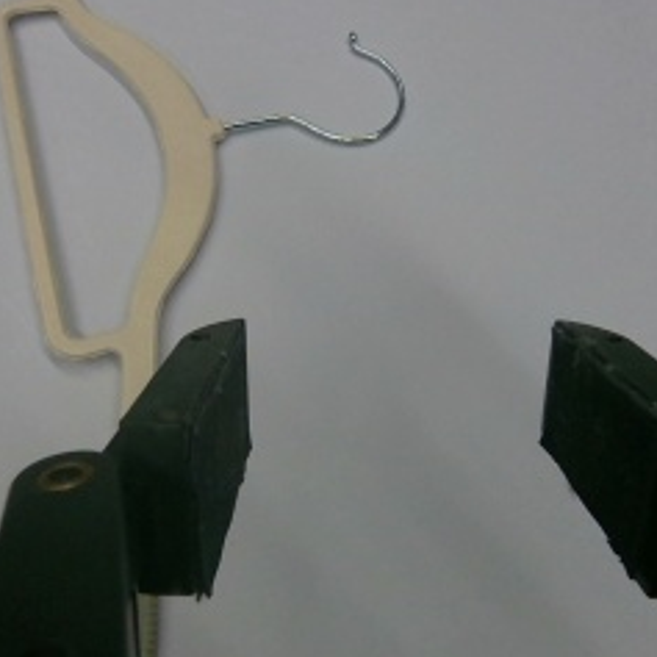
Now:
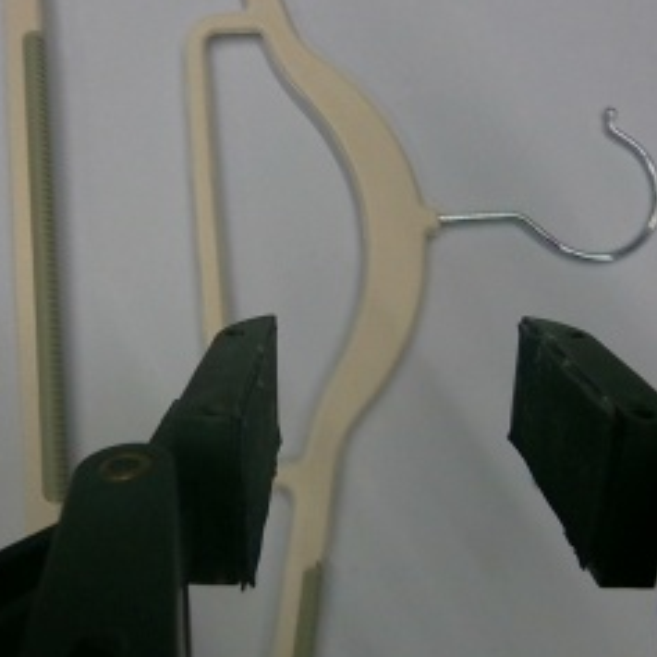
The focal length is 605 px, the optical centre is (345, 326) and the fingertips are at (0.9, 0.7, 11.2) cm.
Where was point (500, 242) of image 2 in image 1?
[278, 141]
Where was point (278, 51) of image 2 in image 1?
[72, 21]
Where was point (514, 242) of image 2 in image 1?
[289, 140]
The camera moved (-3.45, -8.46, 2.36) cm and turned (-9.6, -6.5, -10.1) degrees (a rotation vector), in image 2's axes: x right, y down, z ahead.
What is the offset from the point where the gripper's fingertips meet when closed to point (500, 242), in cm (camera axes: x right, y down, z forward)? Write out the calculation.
In image 1: (278, 141)
Lens distortion: small
Corrected for the turn = (278, 141) rotated by (9.6, 6.5, 10.1) degrees = (389, 21)
Shift in y = 21 − 242 = -221 px
Pixels from centre = 21 − 326 = -305 px
Depth = (focal length × move down − pixels from centre × move ahead) / shift = (605 × (-8.46) − (-305) × 2.36) / (-221) = (-5118.3 − (-719.8)) / (-221) = -4398.5 / (-221) = 19.9 cm
Right of the camera = (x − centre x) × depth / focal length = (500 − 345) × 19.9 / 605 = 5.1 cm
Down from the camera = (y − centre y) × depth / focal length = (242 − 326) × 19.9 / 605 = -2.8 cm
Offset = (right, down, depth) − fingertips = (5.1, -2.8, 19.9) − (0.9, 0.7, 11.2) = (4.2, -3.5, 8.7) cm
Would the fingertips close on that exact spot? no
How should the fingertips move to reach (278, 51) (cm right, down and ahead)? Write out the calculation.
In image 1: (72, 21)
Lens distortion: small
Corrected for the turn = (72, 21) rotated by (9.6, 6.5, 10.1) degrees = (195, -145)
Shift in y = -145 − 51 = -196 px
Pixels from centre = -145 − 326 = -471 px
Depth = (focal length × move down − pixels from centre × move ahead) / shift = (605 × (-8.46) − (-471) × 2.36) / (-196) = (-5118.3 − (-1111.56)) / (-196) = -4006.74 / (-196) = 20.4 cm
Right of the camera = (x − centre x) × depth / focal length = (278 − 345) × 20.4 / 605 = -2.3 cm
Down from the camera = (y − centre y) × depth / focal length = (51 − 326) × 20.4 / 605 = -9.3 cm
Offset = (right, down, depth) − fingertips = (-2.3, -9.3, 20.4) − (0.9, 0.7, 11.2) = (-3.2, -10.0, 9.2) cm
Would the fingertips close on that exact spot? no
